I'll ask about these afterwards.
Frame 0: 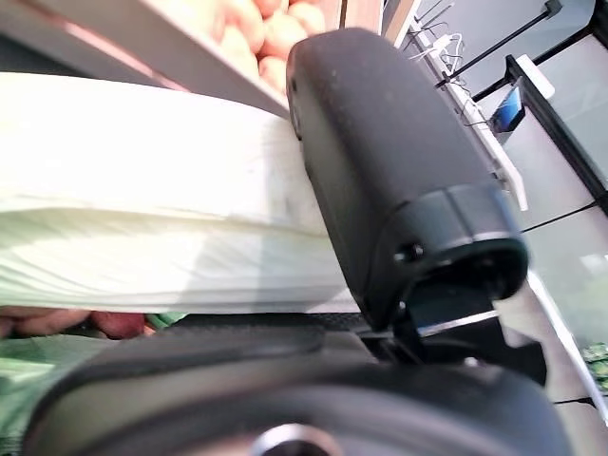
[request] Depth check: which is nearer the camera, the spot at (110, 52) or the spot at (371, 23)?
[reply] The spot at (110, 52).
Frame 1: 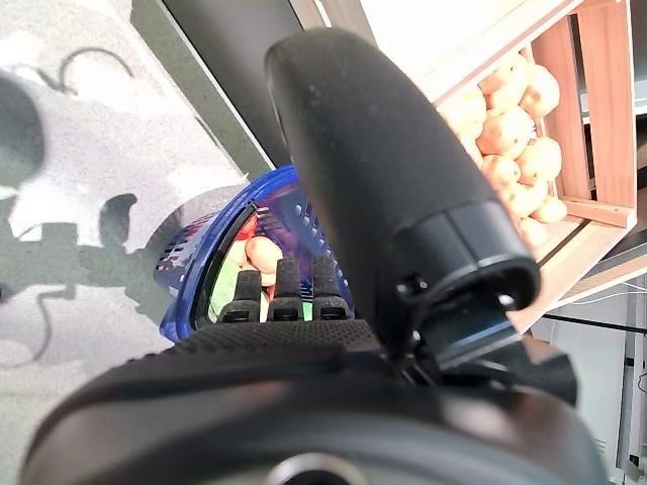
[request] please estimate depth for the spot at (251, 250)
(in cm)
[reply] 56.9 cm.
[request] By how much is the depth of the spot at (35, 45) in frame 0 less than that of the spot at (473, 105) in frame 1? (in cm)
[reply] 15.3 cm.
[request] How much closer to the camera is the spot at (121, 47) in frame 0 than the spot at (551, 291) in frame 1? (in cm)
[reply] 31.3 cm.
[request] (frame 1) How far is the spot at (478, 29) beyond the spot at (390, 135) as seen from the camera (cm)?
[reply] 34.9 cm.
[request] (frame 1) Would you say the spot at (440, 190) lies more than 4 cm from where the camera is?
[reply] Yes.
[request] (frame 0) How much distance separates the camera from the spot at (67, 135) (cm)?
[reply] 9.1 cm.
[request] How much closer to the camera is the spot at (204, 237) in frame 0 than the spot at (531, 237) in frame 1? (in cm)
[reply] 44.3 cm.
